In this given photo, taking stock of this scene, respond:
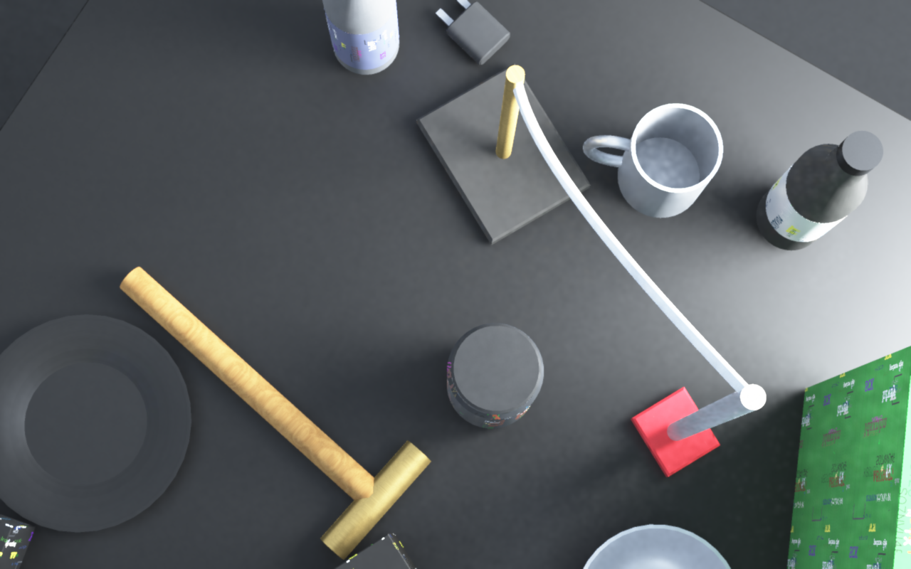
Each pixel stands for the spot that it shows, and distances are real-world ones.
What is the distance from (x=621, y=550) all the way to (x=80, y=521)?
0.455 meters

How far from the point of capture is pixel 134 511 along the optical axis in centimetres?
125.2

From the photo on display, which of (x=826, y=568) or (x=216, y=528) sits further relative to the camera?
(x=216, y=528)

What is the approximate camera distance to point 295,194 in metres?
1.315

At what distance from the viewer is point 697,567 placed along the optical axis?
124.6 centimetres

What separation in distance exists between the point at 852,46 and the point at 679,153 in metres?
0.810

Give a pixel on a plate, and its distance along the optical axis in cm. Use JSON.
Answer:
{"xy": [89, 422], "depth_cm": 127.6}

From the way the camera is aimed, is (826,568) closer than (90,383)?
Yes

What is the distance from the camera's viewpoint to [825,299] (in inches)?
51.31

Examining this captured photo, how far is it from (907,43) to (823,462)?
3.314 ft

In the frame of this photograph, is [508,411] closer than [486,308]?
Yes

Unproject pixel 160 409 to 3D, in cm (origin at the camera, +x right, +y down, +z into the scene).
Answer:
(-25.2, 10.7, 127.3)

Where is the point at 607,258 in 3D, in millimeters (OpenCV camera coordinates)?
(133, -23, 1308)

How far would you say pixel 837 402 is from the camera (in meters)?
1.172

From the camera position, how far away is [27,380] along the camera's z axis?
127.7cm

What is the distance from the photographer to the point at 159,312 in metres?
1.272

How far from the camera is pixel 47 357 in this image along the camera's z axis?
1.279 m

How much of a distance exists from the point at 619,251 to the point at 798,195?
0.596 ft

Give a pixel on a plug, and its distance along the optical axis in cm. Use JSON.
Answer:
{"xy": [475, 31], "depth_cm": 132.2}
